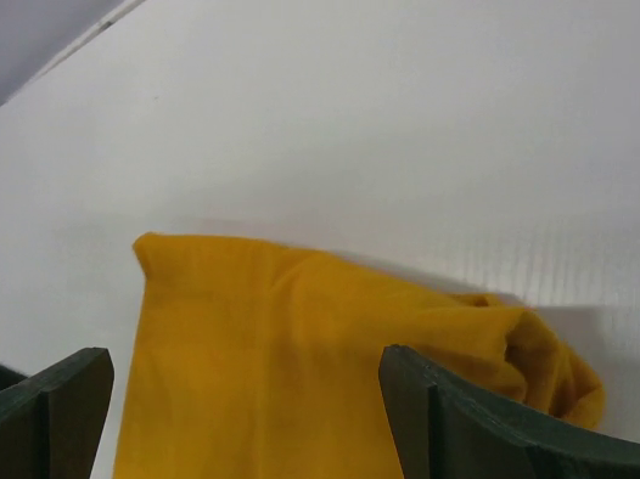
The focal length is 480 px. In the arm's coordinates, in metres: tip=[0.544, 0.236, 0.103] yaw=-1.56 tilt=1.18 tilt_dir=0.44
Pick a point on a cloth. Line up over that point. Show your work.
Cloth: pixel (259, 473)
Spot straight below the gripper: (352, 355)
Error right in the picture ≈ -0.052 m
Error up in the picture ≈ -0.053 m
Picture right, in the arm's axes = (cos(yaw), sin(yaw)) = (cos(-1.56), sin(-1.56)) = (0.011, -1.000)
Picture up, in the arm's axes = (-sin(yaw), cos(yaw)) = (1.000, 0.011)
Move = error right × picture right + error up × picture up = -0.052 × (0.011, -1.000) + (-0.053) × (1.000, 0.011) = (-0.054, 0.051) m
Target = tip + move = (0.544, 0.236) + (-0.054, 0.051) = (0.490, 0.287) m
Distance to move = √((-0.054)² + 0.051²) = 0.074 m
Lined up already (within 0.02 m)? 0.074 ≥ 0.02, so no
